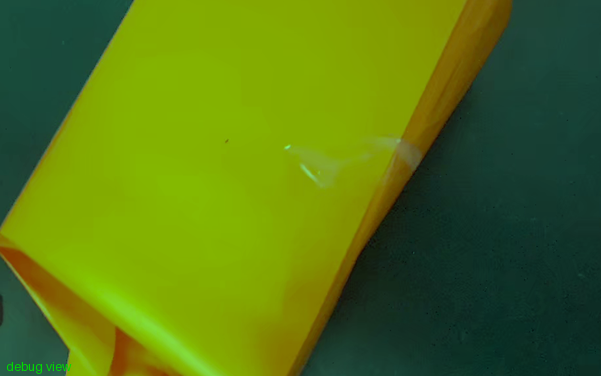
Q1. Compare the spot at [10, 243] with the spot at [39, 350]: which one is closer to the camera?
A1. The spot at [10, 243].

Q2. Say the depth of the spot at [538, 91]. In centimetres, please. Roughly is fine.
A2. Approx. 26cm.

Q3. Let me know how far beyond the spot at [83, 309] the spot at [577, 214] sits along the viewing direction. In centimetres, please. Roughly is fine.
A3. Approx. 6cm.

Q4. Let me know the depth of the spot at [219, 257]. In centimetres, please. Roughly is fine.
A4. Approx. 17cm.

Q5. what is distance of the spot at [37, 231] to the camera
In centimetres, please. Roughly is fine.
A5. Approx. 18cm.

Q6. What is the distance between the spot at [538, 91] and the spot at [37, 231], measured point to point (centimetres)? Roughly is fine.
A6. Approx. 25cm.

